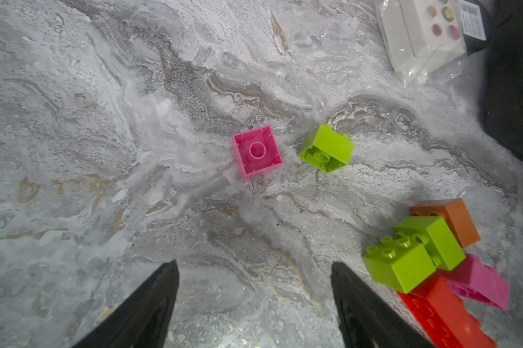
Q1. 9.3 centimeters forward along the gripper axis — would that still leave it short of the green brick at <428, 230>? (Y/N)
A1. N

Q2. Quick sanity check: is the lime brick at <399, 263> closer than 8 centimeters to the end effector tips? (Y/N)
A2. N

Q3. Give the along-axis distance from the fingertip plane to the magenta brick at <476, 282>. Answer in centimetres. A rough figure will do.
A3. 3 centimeters

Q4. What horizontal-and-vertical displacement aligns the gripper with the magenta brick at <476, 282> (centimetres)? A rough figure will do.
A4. 16 centimeters right, then 5 centimeters down

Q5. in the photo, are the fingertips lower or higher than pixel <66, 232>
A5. lower

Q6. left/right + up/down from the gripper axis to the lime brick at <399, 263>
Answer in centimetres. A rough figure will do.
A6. 10 centimeters right, then 4 centimeters down

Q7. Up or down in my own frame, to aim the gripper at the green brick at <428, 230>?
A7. down

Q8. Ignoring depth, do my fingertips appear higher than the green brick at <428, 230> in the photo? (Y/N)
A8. N

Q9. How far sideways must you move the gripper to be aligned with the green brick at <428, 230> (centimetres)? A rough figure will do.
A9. 13 centimeters right

